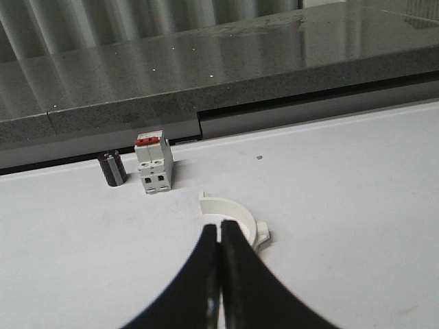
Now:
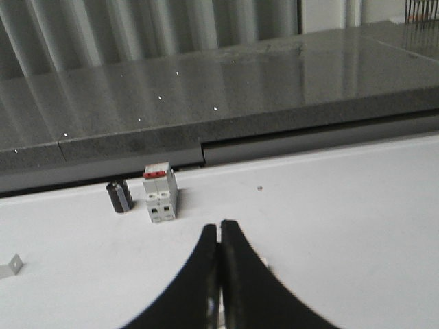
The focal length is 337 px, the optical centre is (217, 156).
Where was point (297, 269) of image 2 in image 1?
[299, 232]
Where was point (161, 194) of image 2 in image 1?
[155, 162]
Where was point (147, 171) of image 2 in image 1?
[139, 138]
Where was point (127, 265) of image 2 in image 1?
[120, 235]
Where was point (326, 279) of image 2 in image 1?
[331, 241]
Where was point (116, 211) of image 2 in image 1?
[109, 184]
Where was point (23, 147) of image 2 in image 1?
[11, 119]
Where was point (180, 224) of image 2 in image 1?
[176, 194]
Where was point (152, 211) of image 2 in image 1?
[145, 180]
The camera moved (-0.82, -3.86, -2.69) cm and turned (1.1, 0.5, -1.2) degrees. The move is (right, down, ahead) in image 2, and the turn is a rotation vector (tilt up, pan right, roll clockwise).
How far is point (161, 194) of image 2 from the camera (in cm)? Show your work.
In image 1: (155, 162)
Lens distortion: small
With the camera's turn undone = (155, 162) rotated by (-1.1, -0.5, 1.2) degrees = (152, 167)
Shift in y = 167 − 194 = -27 px
Pixels from centre = 167 − 156 = 11 px
Depth = (focal length × move down − pixels from centre × move ahead) / shift = (337 × (-3.86) − 11 × (-2.69)) / (-27) = (-1300.82 − (-29.59)) / (-27) = -1271.23 / (-27) = 47.1 cm
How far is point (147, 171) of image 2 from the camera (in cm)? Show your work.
In image 1: (139, 138)
Lens distortion: small
With the camera's turn undone = (139, 138) rotated by (-1.1, -0.5, 1.2) degrees = (136, 143)
Shift in y = 143 − 171 = -28 px
Pixels from centre = 143 − 156 = -13 px
Depth = (focal length × move down − pixels from centre × move ahead) / shift = (337 × (-3.86) − (-13) × (-2.69)) / (-28) = (-1300.82 − 34.97) / (-28) = -1335.79 / (-28) = 47.7 cm
